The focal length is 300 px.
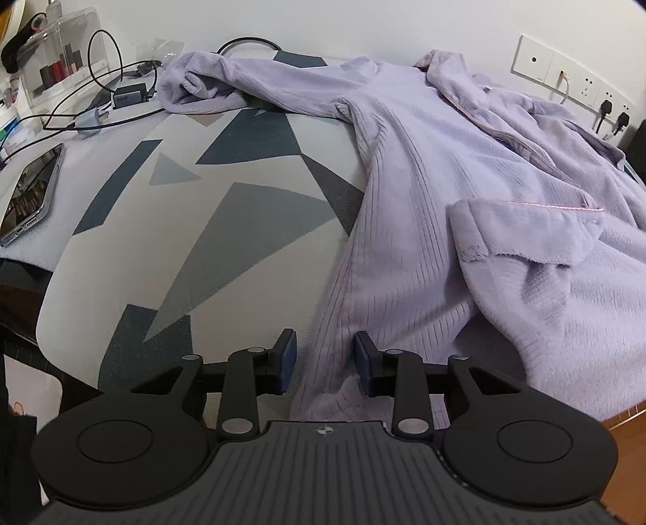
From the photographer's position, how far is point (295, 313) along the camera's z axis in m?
0.181

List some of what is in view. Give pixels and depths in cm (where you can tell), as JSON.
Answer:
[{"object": "lilac ribbed fleece garment", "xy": [424, 170], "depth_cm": 23.4}, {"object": "phone", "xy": [30, 198]}, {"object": "clear organiser box", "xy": [60, 56]}, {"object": "geometric-patterned cloth", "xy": [210, 210], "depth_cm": 22.8}]

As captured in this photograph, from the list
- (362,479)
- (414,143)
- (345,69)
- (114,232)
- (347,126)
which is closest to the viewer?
(362,479)

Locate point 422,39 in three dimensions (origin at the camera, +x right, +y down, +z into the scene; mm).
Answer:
(185, -435, 428)

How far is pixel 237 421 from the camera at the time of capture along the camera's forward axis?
0.062 meters

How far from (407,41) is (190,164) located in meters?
0.471

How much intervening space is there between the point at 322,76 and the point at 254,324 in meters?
0.340

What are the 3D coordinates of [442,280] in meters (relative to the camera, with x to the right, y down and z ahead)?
(0.072, 0.008, 0.175)

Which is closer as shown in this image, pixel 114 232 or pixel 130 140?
pixel 114 232

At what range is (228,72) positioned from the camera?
30.9 centimetres

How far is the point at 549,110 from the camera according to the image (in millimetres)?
382

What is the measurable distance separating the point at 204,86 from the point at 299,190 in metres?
0.232

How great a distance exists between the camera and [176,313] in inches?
6.91

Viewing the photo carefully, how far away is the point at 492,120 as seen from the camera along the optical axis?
32.7 centimetres

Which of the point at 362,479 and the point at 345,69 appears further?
the point at 345,69

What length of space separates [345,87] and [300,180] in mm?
192

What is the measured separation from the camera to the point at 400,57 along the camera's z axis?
1.534 ft

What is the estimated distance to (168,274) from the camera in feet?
0.627
